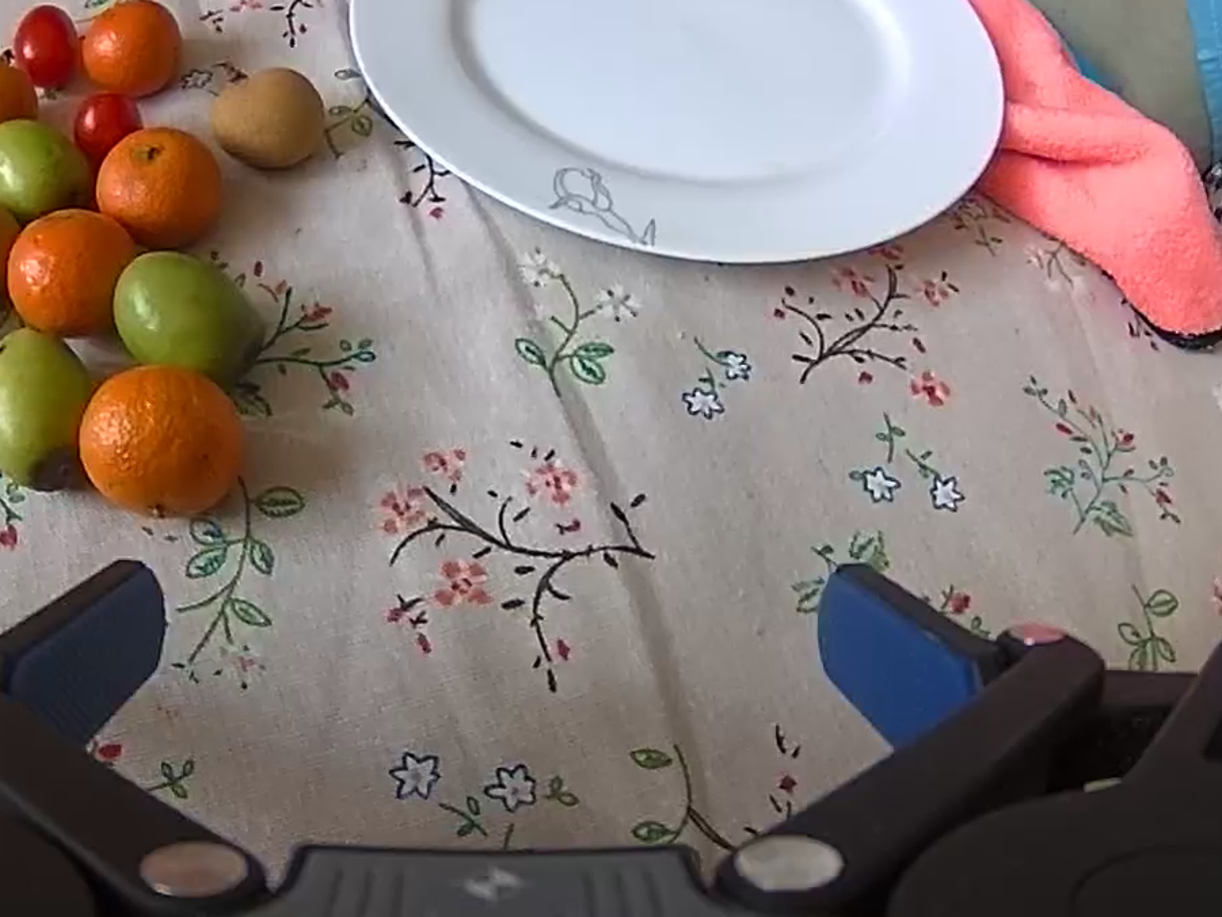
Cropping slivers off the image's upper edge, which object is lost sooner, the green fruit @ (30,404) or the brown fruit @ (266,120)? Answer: the brown fruit
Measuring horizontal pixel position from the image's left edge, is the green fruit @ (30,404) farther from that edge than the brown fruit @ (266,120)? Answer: no
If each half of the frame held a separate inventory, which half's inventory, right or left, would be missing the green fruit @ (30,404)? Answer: right
